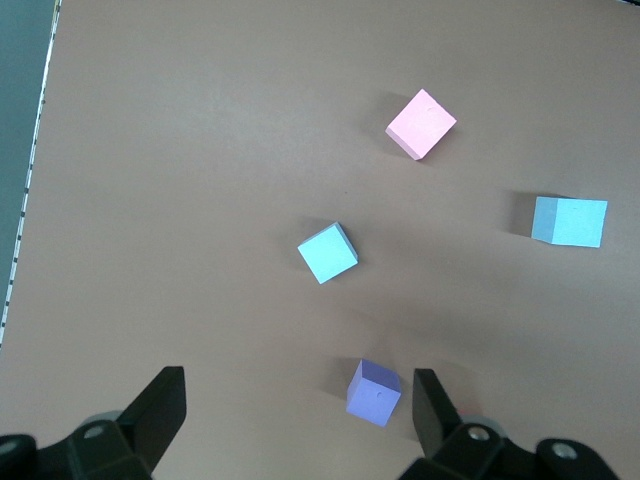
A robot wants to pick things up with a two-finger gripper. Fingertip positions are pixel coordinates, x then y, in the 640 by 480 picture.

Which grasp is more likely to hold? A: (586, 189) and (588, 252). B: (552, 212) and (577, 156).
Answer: A

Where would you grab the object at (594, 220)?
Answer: [[556, 248], [573, 191]]

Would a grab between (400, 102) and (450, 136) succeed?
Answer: Yes

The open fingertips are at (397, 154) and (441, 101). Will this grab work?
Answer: Yes

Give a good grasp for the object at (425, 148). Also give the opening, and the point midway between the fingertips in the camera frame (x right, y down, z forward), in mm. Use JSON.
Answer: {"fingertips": [[396, 107], [440, 148]], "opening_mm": 81, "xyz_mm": [128, -157, 520]}

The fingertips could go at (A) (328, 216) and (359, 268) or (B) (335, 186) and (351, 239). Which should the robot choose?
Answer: A

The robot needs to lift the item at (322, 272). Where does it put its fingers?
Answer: [[305, 265], [353, 236]]

